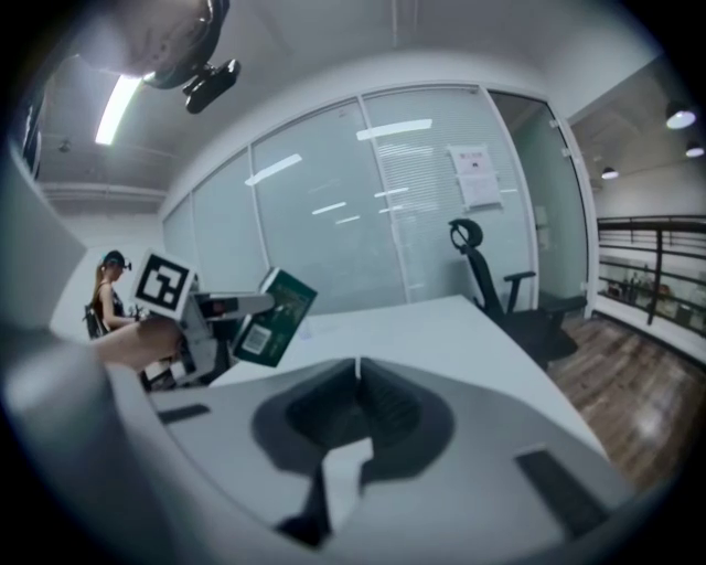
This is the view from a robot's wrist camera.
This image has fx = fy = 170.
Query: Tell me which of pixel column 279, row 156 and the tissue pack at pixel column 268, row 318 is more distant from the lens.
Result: pixel column 279, row 156
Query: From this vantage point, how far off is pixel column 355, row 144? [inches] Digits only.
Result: 41.2
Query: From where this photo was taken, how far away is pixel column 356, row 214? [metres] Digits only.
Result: 1.142
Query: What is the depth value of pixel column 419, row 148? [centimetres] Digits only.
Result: 96.7
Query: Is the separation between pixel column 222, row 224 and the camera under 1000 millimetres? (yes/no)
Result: No.
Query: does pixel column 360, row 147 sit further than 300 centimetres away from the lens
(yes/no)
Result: No.
